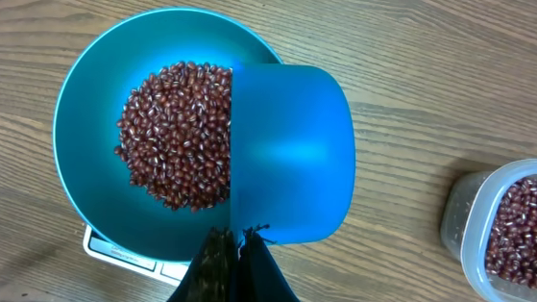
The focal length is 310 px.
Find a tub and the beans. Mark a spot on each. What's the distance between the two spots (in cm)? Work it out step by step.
Tub: at (504, 231), depth ≈ 27.2 cm
Beans: at (178, 135), depth ≈ 24.5 cm
Gap in the image plane ≈ 29.4 cm
Depth gap = 27.2 − 24.5 = 2.7 cm
Straight-line distance = √(gap in the image plane² + depth gap²) = √(29.4² + 2.7²) = 29.5 cm
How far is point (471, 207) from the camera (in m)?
0.24
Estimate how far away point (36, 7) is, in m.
0.31
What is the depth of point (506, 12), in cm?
29.5
